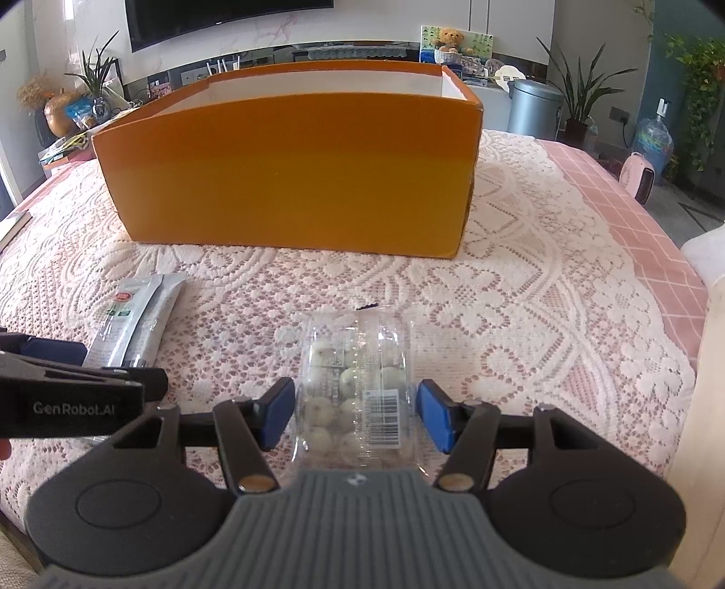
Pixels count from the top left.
How far is the sachets seen at x=132, y=321 away from the bin seen at x=534, y=109? around 1.610 metres
What's the range from the camera to the sachets seen at x=132, y=321? around 0.192 metres
What's the distance from my viewpoint to pixel x=205, y=323? around 0.204 metres
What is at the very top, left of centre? It looks like the lower part of a black wall-mounted TV screen.
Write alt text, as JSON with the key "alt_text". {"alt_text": "A black gripper with blue pads around a clear packet of round pale items on a lace-covered table, with an orange-brown box behind."}
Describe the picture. A black gripper with blue-padded fingers reaches around a clear plastic packet of round, pale items on a lace-covered table, with another packet to the left, a large orange-brown box behind and a room with plants in the background.
